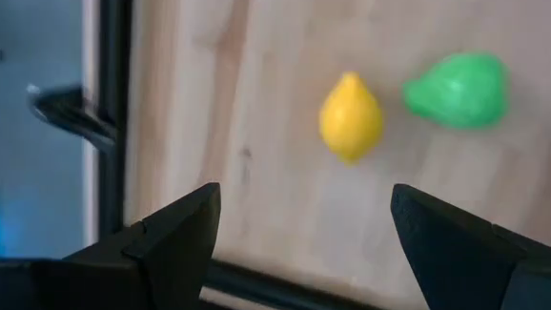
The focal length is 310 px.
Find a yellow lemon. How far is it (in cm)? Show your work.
Pixel: (350, 118)
Endpoints: (329, 93), (372, 148)
Apparent size = √((372 - 329)² + (148 - 93)²) = 70 px
Physical size ≈ 4.9 cm
Depth = focal length · physical size / apparent size = 310 · 4.9 / 70 = 21.7 cm
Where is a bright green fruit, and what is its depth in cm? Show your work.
Pixel: (455, 90)
Endpoints: (455, 53), (455, 127)
Apparent size = 127 - 53 = 74 px
Physical size ≈ 4.6 cm
Depth = focal length · physical size / apparent size = 310 · 4.6 / 74 = 19.3 cm
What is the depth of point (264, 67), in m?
0.245
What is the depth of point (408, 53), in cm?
22.3
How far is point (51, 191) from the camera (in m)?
1.222
